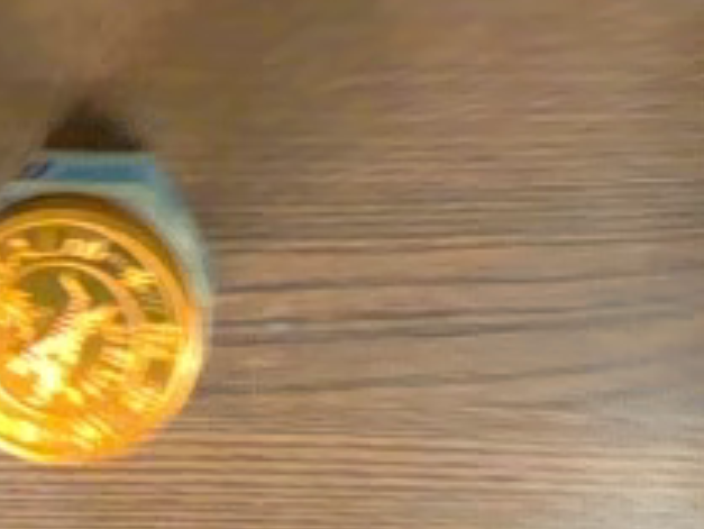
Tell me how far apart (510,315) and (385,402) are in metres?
0.03

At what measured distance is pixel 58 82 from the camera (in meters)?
0.20

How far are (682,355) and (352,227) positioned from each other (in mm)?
74

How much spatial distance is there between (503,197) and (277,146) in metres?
0.05

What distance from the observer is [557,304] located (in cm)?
22.7

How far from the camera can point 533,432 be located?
0.765ft

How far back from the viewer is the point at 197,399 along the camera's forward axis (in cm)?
22.2

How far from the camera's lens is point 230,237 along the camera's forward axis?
215mm

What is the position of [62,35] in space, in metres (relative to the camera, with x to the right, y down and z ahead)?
(-0.055, -0.043, 0.201)

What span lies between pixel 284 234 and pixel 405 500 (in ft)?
0.20

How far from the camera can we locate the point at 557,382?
0.23 metres

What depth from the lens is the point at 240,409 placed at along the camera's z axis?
0.22 metres

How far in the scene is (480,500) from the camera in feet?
0.77

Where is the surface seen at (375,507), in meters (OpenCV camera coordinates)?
(0.004, 0.049, 0.233)

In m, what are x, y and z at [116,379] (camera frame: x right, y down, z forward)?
(-0.035, 0.017, 0.164)

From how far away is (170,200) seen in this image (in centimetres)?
19.4
